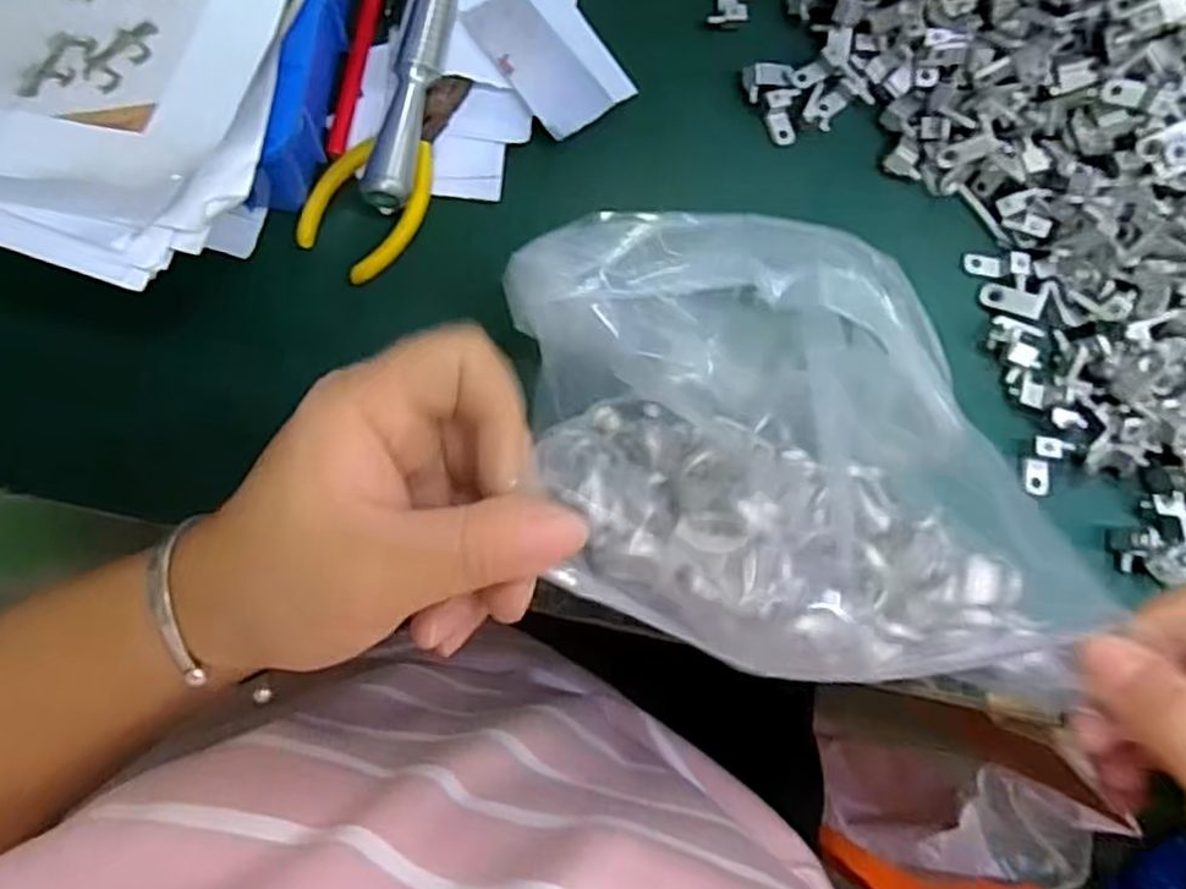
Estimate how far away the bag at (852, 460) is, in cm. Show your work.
Opposite edges: (551, 576), (1103, 576)
Real size ≈ 19.2 cm
Size in the image = 1103 − 551 = 552 px
Focal length ≈ 810 px
Distance from the camera = focal length × real size ÷ size in the image = 810 × 19.2 ÷ 552 = 28.2 cm
